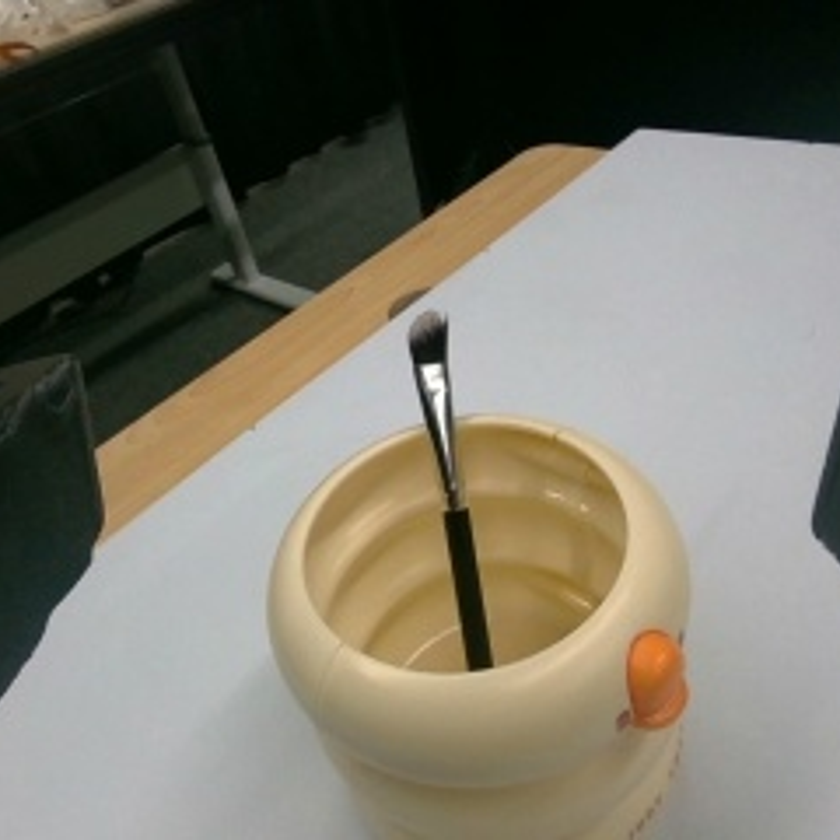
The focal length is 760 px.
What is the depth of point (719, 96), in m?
0.853
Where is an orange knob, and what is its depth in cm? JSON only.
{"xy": [656, 659], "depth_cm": 15.2}
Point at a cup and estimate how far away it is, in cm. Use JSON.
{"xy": [523, 747], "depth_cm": 15.2}
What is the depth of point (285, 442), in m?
0.379
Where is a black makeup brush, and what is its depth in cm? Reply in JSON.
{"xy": [432, 327], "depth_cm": 20.1}
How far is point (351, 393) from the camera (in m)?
0.401
